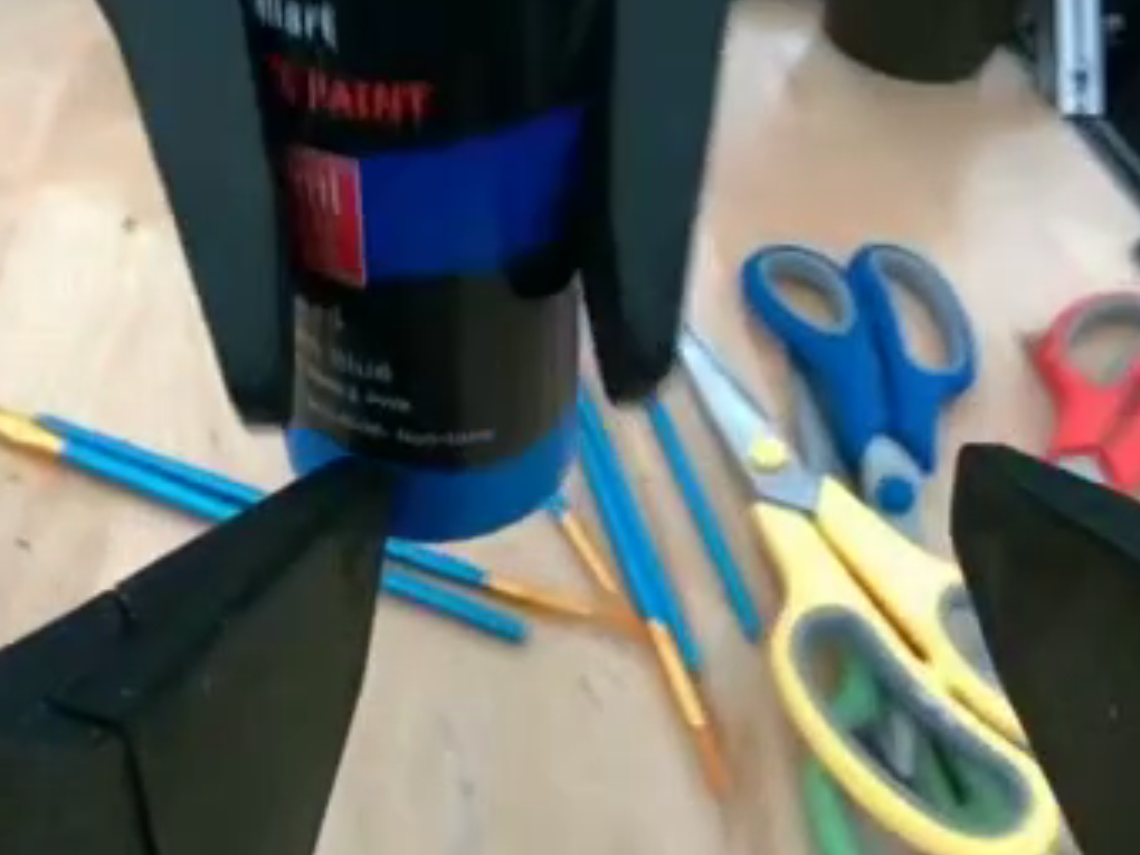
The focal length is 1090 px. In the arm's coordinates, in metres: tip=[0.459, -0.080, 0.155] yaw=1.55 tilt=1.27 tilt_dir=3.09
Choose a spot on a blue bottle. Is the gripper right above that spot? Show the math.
Blue bottle: at (410, 115)
Spot straight below the gripper: (658, 480)
Gap right in the picture ≈ -0.026 m
Gap up in the picture ≈ 0.003 m
Picture right, in the arm's axes = (cos(yaw), sin(yaw)) = (cos(1.55), sin(1.55)) = (0.021, 1.000)
Picture up, in the arm's axes = (-sin(yaw), cos(yaw)) = (-1.000, 0.021)
Move = gap right × picture right + gap up × picture up = -0.026 × (0.021, 1.000) + 0.003 × (-1.000, 0.021) = (-0.004, -0.026) m
New position = tip + move = (0.459, -0.080) + (-0.004, -0.026) = (0.455, -0.106) m
Length of the move = √((-0.004)² + (-0.026)²) = 0.026 m
Lined up (within 0.02 m)? 0.026 ≥ 0.02, so no
